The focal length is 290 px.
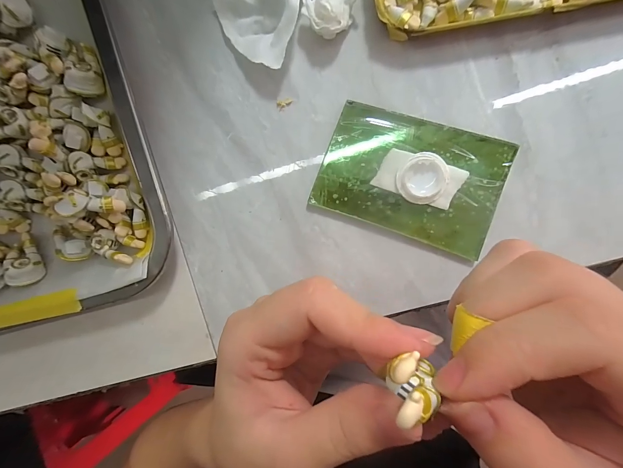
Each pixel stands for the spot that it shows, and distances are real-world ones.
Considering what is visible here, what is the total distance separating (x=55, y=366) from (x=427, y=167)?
288 millimetres

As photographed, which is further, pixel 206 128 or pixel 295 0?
pixel 206 128

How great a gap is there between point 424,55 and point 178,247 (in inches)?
7.52

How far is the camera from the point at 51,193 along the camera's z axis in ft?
0.538

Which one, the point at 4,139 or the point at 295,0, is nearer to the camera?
the point at 295,0

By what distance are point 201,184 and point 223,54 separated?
0.081 m

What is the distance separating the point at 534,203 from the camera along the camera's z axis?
0.551 feet

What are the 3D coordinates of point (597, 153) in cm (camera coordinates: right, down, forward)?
(16.1, -4.5, 16.3)

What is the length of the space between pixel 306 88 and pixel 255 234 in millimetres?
95

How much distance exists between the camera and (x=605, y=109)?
0.526ft

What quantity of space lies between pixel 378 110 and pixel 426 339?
134 mm

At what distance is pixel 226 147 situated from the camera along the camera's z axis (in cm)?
18.1

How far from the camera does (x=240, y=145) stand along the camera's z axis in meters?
0.180

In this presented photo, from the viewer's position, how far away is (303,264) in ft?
0.598

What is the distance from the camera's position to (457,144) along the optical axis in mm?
165

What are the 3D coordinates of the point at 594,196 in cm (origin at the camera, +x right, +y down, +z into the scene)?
(16.2, -2.2, 16.5)

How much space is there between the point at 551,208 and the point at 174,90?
238 mm

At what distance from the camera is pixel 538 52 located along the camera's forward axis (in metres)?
0.161

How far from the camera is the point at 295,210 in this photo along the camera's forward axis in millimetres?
181

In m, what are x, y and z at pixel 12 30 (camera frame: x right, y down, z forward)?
(-0.184, -0.125, 0.177)
